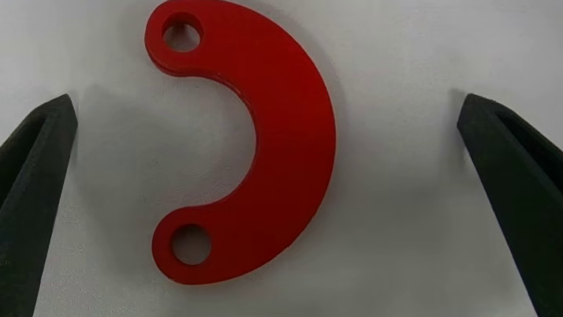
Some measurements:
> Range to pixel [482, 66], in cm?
13.7
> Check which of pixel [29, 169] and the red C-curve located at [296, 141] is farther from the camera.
red C-curve located at [296, 141]
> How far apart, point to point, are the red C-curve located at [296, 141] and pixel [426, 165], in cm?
3.5
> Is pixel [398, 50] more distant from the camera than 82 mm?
Yep
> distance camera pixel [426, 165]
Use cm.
13.3
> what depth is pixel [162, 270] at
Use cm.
11.8
